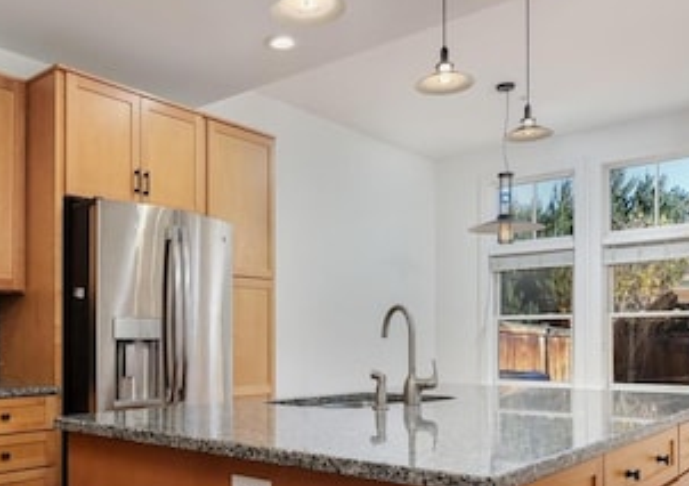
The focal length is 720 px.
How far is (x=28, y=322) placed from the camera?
3312mm

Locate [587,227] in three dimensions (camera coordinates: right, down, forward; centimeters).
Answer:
(204, -11, 658)

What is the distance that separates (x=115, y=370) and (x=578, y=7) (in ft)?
9.72

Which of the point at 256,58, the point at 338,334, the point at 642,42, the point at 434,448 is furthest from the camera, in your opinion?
the point at 338,334

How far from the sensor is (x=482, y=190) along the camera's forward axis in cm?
722

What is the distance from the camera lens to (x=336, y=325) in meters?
5.89

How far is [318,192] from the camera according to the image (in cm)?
583

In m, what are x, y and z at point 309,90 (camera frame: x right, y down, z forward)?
(-0.28, -1.08, 5.29)

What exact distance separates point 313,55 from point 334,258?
237 centimetres

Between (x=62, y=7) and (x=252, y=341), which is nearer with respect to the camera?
(x=62, y=7)

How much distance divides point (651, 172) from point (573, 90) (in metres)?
1.43

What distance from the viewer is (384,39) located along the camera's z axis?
3676 millimetres

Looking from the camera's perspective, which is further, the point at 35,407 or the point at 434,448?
the point at 35,407

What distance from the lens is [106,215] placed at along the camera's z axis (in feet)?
10.6

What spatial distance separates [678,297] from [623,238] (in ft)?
2.07

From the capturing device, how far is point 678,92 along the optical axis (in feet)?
18.6

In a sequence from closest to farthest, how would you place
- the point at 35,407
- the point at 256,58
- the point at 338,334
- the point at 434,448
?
the point at 434,448, the point at 35,407, the point at 256,58, the point at 338,334

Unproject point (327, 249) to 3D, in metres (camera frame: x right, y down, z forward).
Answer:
(-0.16, 0.07, 5.88)

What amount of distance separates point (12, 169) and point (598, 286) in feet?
16.1

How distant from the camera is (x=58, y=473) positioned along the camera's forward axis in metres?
3.13

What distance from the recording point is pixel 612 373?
6377 mm

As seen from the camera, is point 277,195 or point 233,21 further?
point 277,195

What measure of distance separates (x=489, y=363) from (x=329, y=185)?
2471mm
